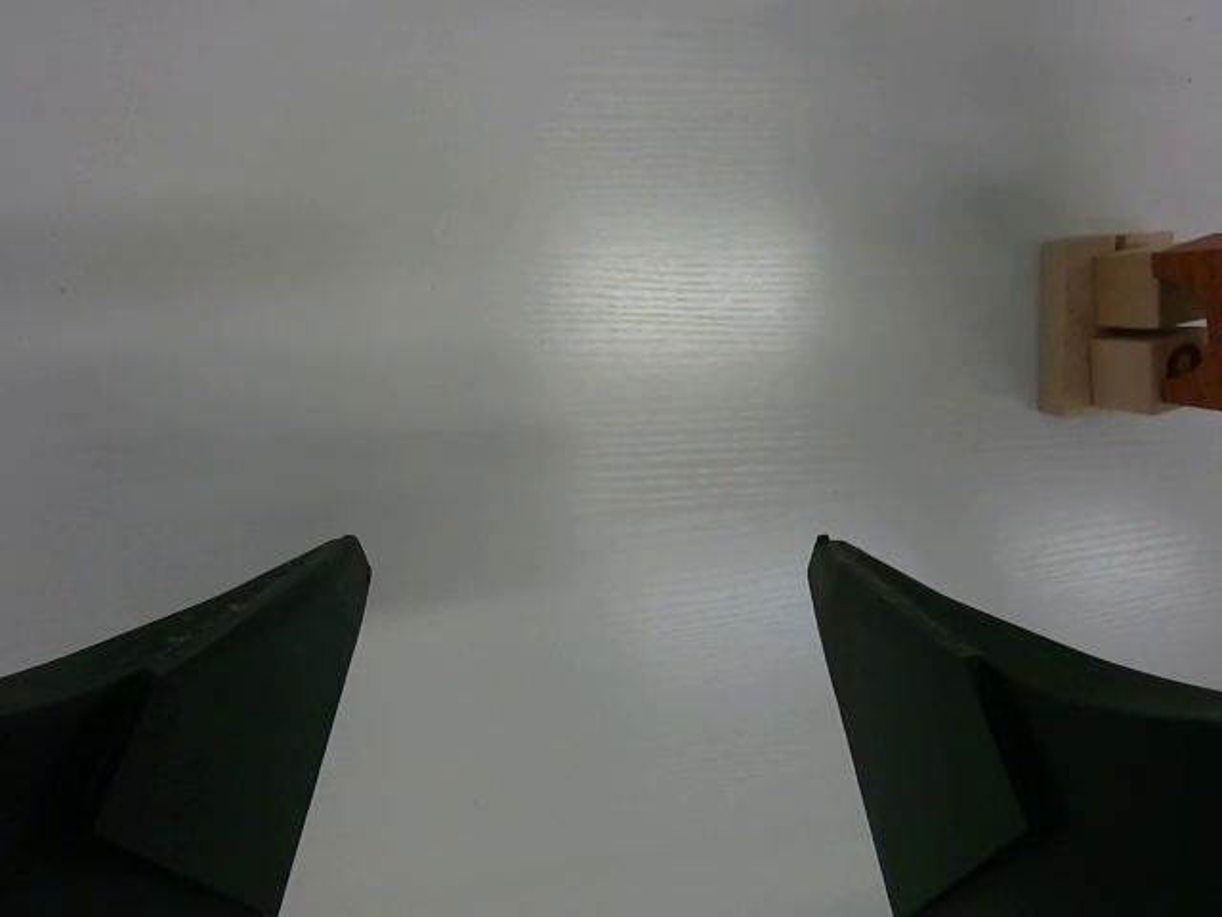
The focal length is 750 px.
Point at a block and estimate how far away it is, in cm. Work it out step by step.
Position in the image: (1131, 363)
Endpoints: (1147, 334), (1153, 414)
Size in pixels = √((1153 - 1147)² + (414 - 334)²) = 80 px
Physical size ≈ 3.2 cm
Distance = focal length · physical size / size in pixels = 750 · 3.2 / 80 = 30.0 cm
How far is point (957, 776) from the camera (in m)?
0.084
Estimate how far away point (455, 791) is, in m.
0.310
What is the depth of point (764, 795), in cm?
34.3
